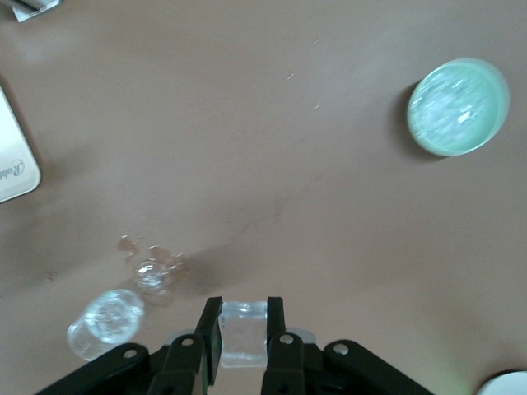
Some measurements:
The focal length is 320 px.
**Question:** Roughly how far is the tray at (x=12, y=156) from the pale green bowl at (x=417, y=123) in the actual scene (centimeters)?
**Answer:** about 71.0 cm

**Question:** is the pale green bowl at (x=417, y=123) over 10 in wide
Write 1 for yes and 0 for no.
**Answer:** 0

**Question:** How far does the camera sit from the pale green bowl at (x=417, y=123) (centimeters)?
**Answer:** about 49.8 cm

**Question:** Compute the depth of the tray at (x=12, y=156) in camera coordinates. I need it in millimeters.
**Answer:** about 581 mm

